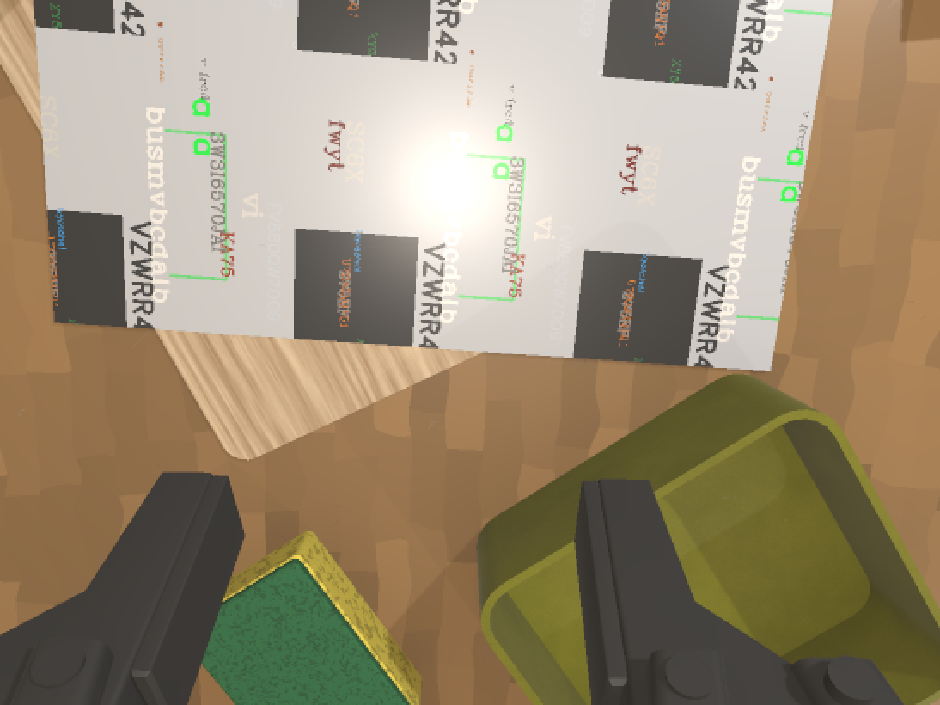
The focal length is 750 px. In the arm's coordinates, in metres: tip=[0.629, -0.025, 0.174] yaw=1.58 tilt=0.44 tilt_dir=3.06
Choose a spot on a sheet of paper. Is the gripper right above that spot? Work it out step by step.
Sheet of paper: at (432, 171)
Spot straight below the gripper: (440, 312)
Gap right in the image ≈ -0.003 m
Gap up in the image ≈ 0.055 m
Image right, in the arm's axes = (cos(yaw), sin(yaw)) = (cos(1.58), sin(1.58)) = (-0.009, 1.000)
Image up, in the arm's axes = (-sin(yaw), cos(yaw)) = (-1.000, -0.009)
Move = gap right · image right + gap up · image up = -0.003 · (-0.009, 1.000) + 0.055 · (-1.000, -0.009) = (-0.055, -0.003) m
Goal = tip + move = (0.629, -0.025) + (-0.055, -0.003) = (0.574, -0.028) m
Length of the move = √((-0.055)² + (-0.003)²) = 0.055 m
Lined up (within 0.02 m)? 0.055 ≥ 0.02, so no
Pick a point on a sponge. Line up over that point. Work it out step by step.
Sponge: at (311, 662)
Spot straight below the gripper: (440, 312)
Gap right in the image ≈ -0.052 m
Gap up in the image ≈ -0.142 m
Image right, in the arm's axes = (cos(yaw), sin(yaw)) = (cos(1.58), sin(1.58)) = (-0.009, 1.000)
Image up, in the arm's axes = (-sin(yaw), cos(yaw)) = (-1.000, -0.009)
Move = gap right · image right + gap up · image up = -0.052 · (-0.009, 1.000) + (-0.142) · (-1.000, -0.009) = (0.142, -0.051) m
Goal = tip + move = (0.629, -0.025) + (0.142, -0.051) = (0.771, -0.076) m
Length of the move = √(0.142² + (-0.051)²) = 0.151 m
Lined up before moving (within 0.02 m)? 0.151 ≥ 0.02, so no
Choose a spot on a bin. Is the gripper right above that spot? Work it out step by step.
Bin: at (739, 549)
Spot straight below the gripper: (440, 312)
Gap right in the image ≈ 0.134 m
Gap up in the image ≈ -0.105 m
Image right, in the arm's axes = (cos(yaw), sin(yaw)) = (cos(1.58), sin(1.58)) = (-0.009, 1.000)
Image up, in the arm's axes = (-sin(yaw), cos(yaw)) = (-1.000, -0.009)
Move = gap right · image right + gap up · image up = 0.134 · (-0.009, 1.000) + (-0.105) · (-1.000, -0.009) = (0.104, 0.135) m
Goal = tip + move = (0.629, -0.025) + (0.104, 0.135) = (0.733, 0.110) m
Length of the move = √(0.104² + 0.135²) = 0.170 m
Lined up (within 0.02 m)? 0.170 ≥ 0.02, so no
